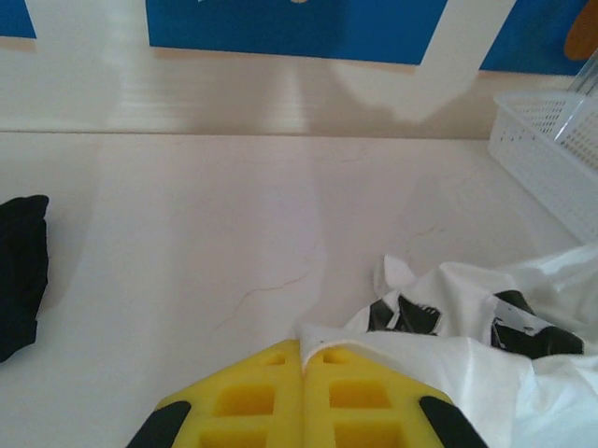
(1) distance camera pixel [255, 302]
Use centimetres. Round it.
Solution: About 39 cm.
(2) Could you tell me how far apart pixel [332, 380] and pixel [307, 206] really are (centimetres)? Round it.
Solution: I get 44 cm.
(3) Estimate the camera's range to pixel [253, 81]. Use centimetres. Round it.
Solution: Somewhere near 54 cm.
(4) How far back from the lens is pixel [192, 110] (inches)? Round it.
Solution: It's about 22 in away.
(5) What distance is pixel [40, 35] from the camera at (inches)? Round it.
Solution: It's roughly 17 in from the lens.
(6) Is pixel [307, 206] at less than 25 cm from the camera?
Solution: No
